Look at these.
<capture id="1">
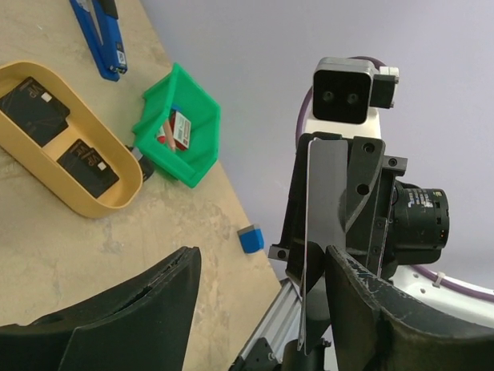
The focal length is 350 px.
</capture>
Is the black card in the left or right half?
Left.

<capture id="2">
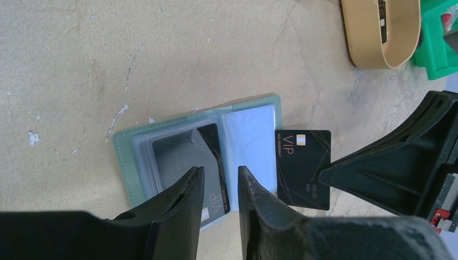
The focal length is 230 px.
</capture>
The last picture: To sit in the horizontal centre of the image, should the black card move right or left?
Left.

